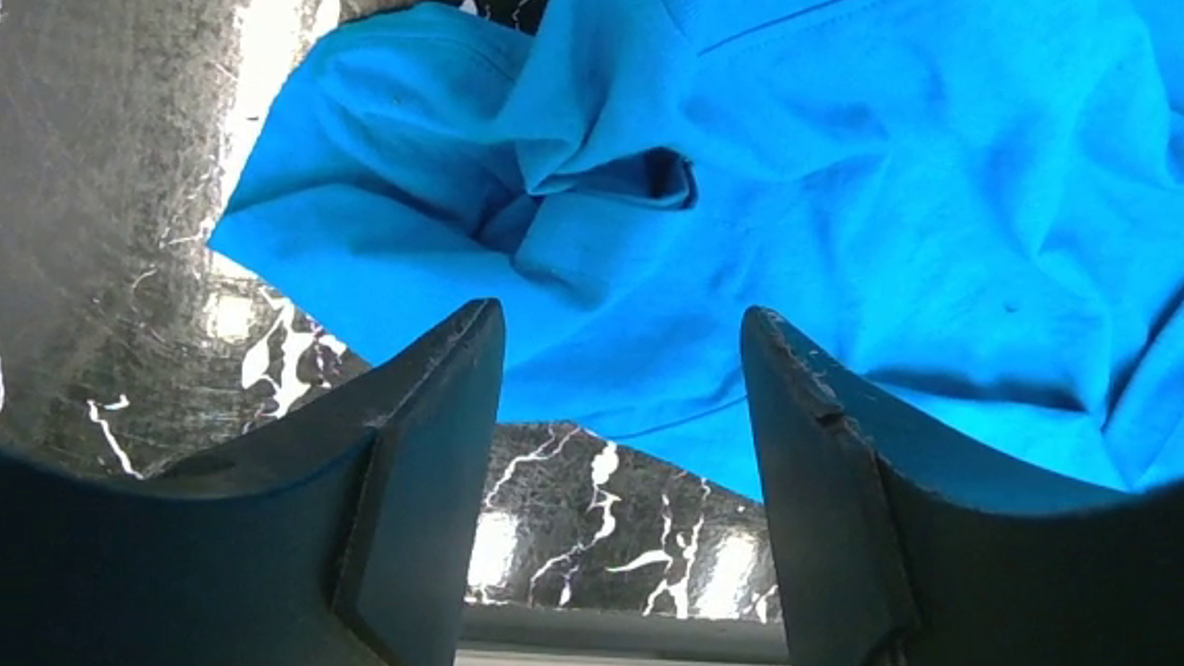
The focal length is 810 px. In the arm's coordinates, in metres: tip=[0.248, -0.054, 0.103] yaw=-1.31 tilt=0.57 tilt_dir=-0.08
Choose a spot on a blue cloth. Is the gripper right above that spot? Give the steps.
Blue cloth: pixel (975, 135)
Where the gripper would land: (576, 227)
Error right in the picture ~ 0.119 m
Error up in the picture ~ 0.017 m
Picture right, in the arm's axes = (cos(yaw), sin(yaw)) = (cos(-1.31), sin(-1.31)) = (0.258, -0.966)
Picture up, in the arm's axes = (-sin(yaw), cos(yaw)) = (0.966, 0.258)
Move = error right * picture right + error up * picture up = 0.119 * (0.258, -0.966) + 0.017 * (0.966, 0.258) = (0.047, -0.111) m
Target = tip + move = (0.248, -0.054) + (0.047, -0.111) = (0.295, -0.165) m
Distance to move = sqrt(0.047**2 + (-0.111)**2) = 0.121 m
Lined up (within 0.02 m)? 0.121 >= 0.02, so no
